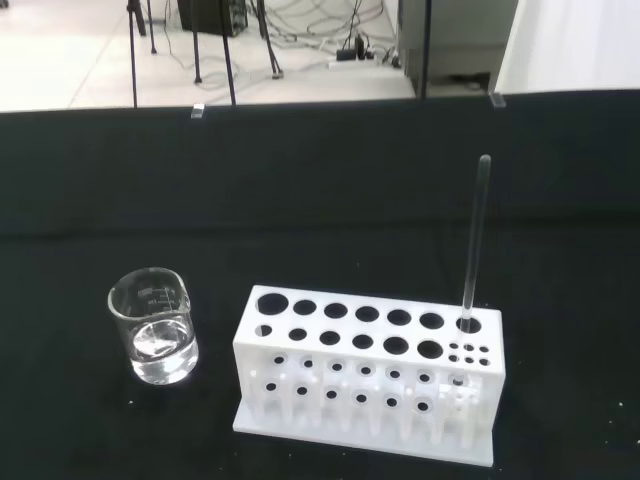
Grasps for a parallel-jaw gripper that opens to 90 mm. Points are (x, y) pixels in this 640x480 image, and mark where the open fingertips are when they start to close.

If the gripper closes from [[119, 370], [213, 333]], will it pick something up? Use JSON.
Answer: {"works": false, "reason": "slips"}

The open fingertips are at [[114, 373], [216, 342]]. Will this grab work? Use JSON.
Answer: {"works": false, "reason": "misses"}

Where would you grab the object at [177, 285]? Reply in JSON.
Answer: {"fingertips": [[104, 327], [198, 297]]}

